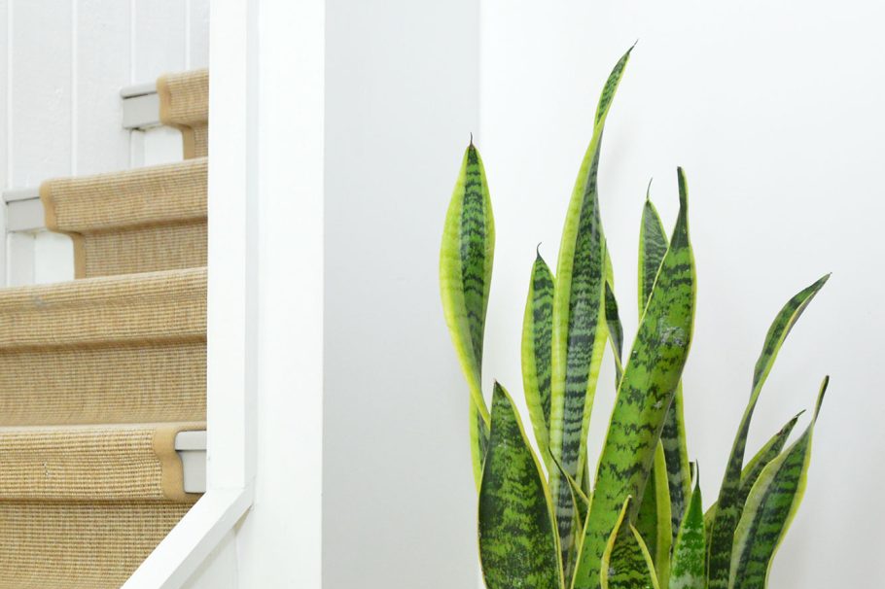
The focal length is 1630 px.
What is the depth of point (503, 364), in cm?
166.6
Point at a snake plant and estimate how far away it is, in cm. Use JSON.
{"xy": [644, 492], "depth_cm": 124.6}
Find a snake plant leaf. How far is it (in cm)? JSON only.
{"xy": [578, 319], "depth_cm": 131.1}
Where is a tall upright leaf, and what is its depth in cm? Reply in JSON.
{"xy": [630, 440], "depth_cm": 117.2}
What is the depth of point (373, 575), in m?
1.52
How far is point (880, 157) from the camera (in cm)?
144.8
